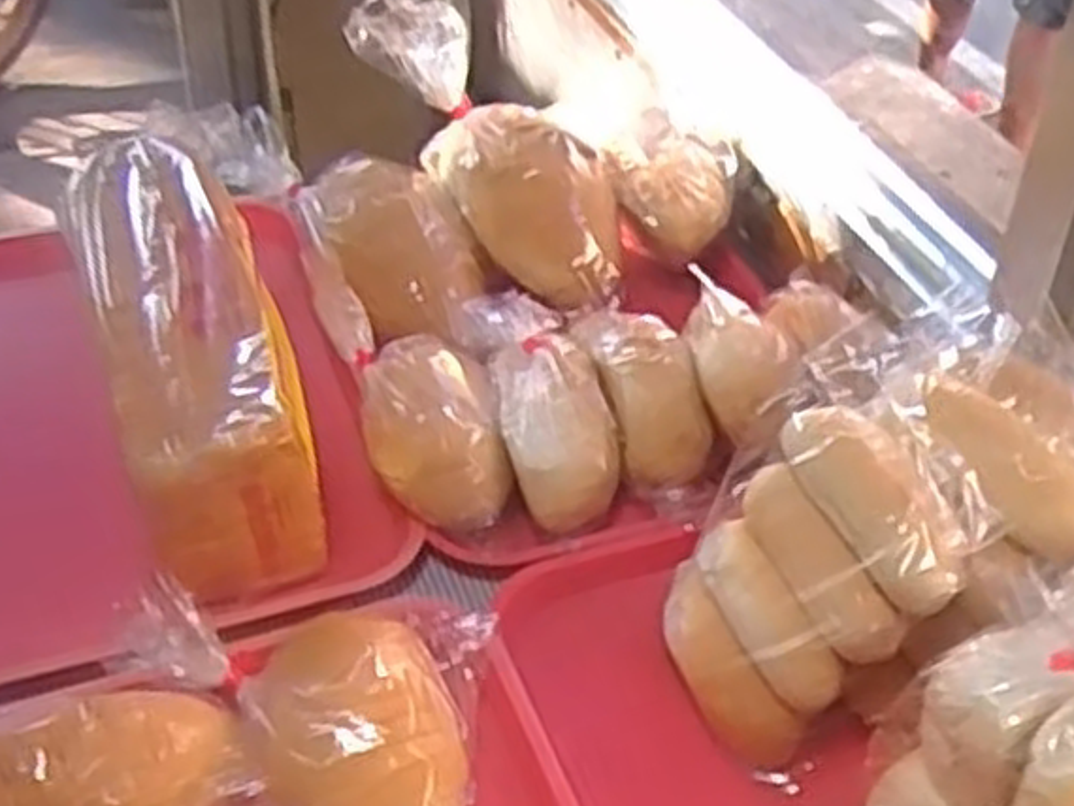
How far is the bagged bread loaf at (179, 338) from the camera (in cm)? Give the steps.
Edge pixels: (138, 128), (258, 598)
Actual span ≈ 29.0 cm
Span in pixels = sqrt((258 - 138)^2 + (598 - 128)^2) = 485 px
Focal length ≈ 1340 px
Depth = focal length * actual span / span in pixels = 1340 * 29.0 / 485 = 80.1 cm
